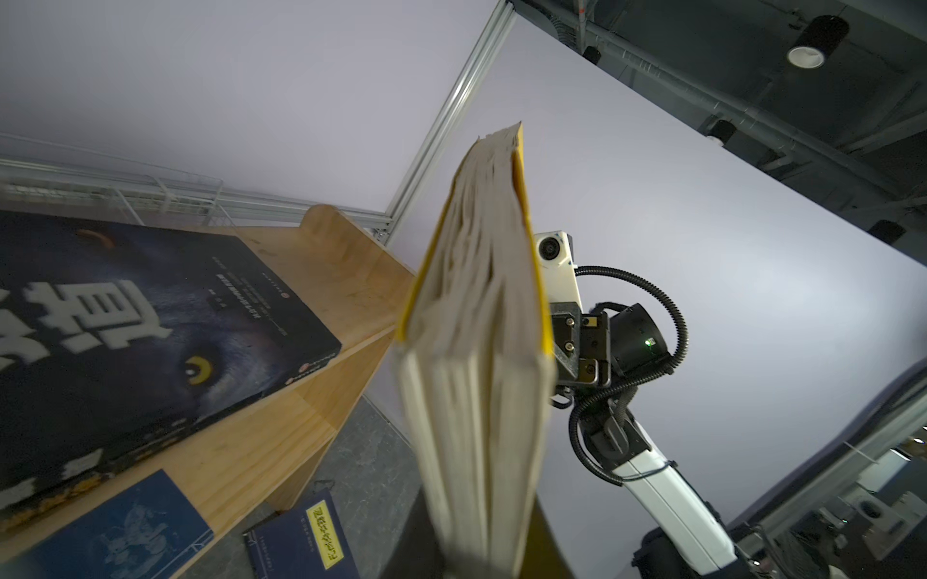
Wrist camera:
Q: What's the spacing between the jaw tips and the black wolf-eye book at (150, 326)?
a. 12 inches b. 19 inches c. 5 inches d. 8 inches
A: d. 8 inches
